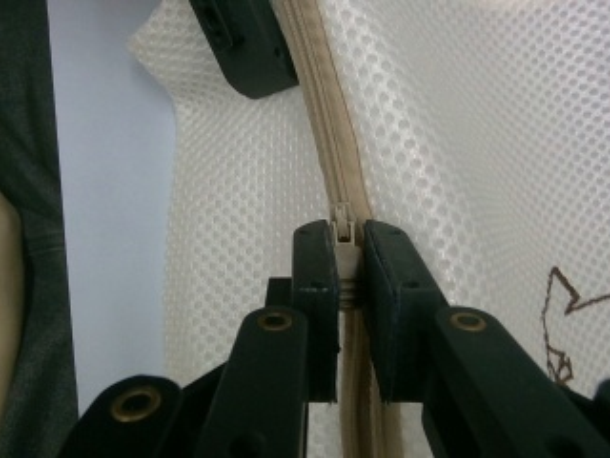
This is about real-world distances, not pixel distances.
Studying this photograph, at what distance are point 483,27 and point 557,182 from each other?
5.8cm

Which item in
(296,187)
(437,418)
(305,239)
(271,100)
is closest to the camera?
(437,418)

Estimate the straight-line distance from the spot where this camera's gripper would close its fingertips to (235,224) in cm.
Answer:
3.7

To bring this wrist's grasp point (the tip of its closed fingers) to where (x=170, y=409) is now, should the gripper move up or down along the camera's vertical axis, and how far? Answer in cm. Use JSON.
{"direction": "down", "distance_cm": 1.8}

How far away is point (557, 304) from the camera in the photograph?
138 mm

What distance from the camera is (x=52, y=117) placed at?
247 mm

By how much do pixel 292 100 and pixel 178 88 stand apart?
0.174ft

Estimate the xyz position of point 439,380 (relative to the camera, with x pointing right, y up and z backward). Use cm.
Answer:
(2.2, -2.5, -6.9)

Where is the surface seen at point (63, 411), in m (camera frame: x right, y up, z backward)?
(-0.125, -0.095, -0.215)

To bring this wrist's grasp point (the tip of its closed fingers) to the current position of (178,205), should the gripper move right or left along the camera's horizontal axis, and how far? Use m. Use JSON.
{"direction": "left", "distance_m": 0.056}

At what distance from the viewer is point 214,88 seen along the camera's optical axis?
15.3cm

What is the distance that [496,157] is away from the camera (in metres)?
0.131

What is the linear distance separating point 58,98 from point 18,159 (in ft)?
0.357

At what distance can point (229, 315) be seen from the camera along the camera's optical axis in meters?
0.123

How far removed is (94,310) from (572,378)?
16.6 centimetres

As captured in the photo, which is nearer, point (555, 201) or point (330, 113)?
point (330, 113)

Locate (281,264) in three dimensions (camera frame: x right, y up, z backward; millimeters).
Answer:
(-7, -10, -118)

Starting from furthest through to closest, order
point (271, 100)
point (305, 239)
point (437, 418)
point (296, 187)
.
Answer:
point (271, 100) → point (296, 187) → point (305, 239) → point (437, 418)

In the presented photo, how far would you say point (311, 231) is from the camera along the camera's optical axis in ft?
0.315

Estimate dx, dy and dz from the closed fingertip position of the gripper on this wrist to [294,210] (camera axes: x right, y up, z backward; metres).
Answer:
(-0.013, 0.012, -0.007)

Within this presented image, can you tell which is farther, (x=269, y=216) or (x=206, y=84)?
(x=206, y=84)

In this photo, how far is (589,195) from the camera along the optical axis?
138 mm

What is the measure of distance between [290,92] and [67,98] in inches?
3.60

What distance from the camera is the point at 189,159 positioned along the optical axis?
0.154 meters

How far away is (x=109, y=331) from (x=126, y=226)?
3.8cm

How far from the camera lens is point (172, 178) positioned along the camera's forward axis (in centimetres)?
15.6

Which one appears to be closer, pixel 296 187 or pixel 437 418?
pixel 437 418
